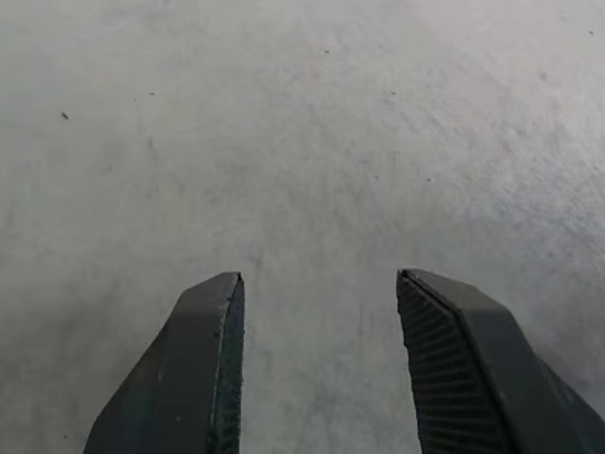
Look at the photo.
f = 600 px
Is the surface at (x=546, y=232) less than 6 inches from the camera? -> no
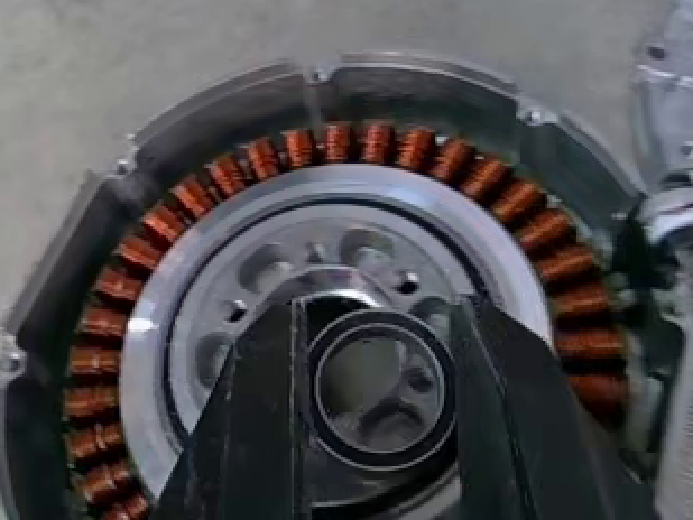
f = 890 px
Is the surface at (x=16, y=516) less than 6 inches from the camera? -> yes
